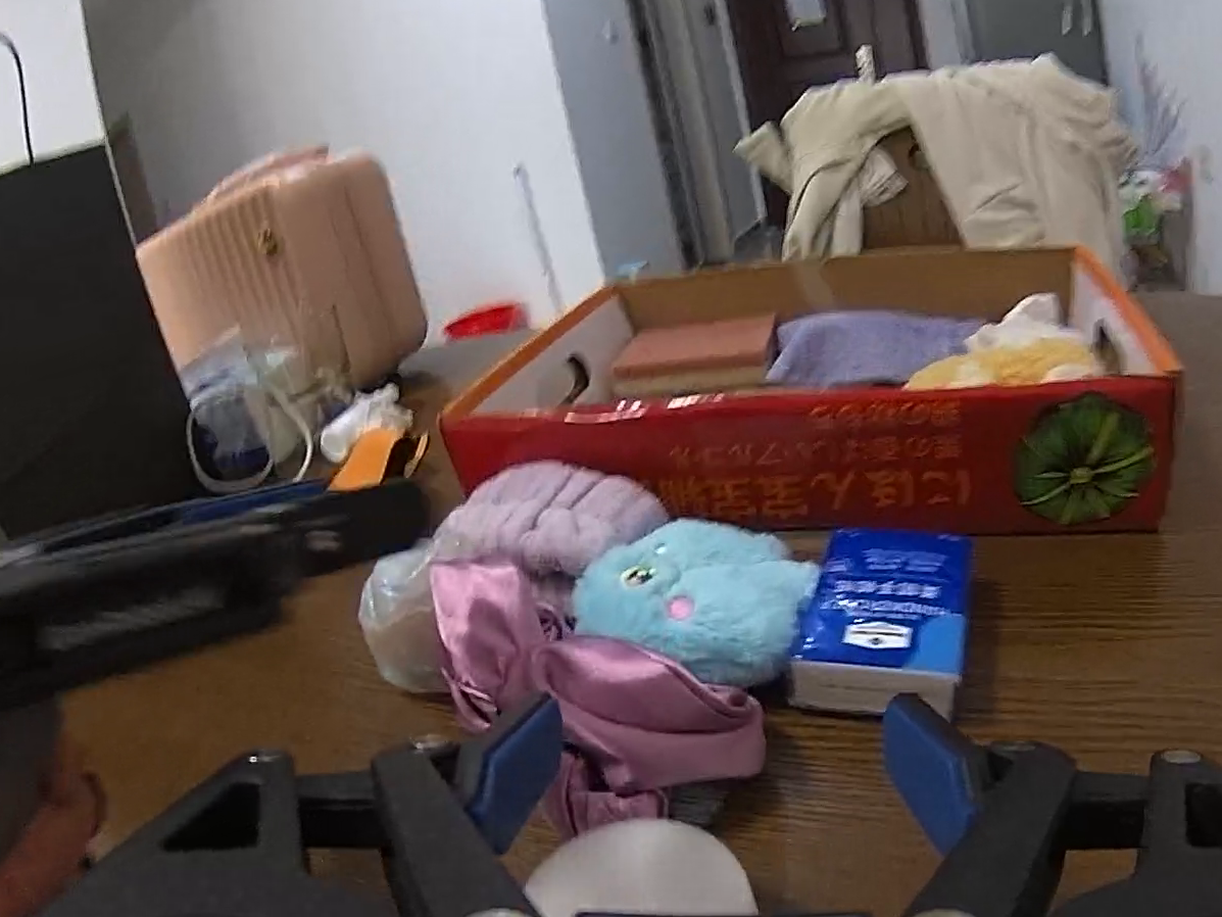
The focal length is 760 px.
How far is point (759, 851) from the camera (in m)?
0.203
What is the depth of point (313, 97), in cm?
261.2
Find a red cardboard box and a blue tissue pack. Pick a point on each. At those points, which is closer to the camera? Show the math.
Red cardboard box: pixel (1065, 457), depth ≈ 27.5 cm
Blue tissue pack: pixel (883, 623), depth ≈ 23.6 cm
Comparison: 23.6 < 27.5
Closer to the camera: blue tissue pack
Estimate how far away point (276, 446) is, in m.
0.556
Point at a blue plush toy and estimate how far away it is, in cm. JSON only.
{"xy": [707, 595], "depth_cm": 25.1}
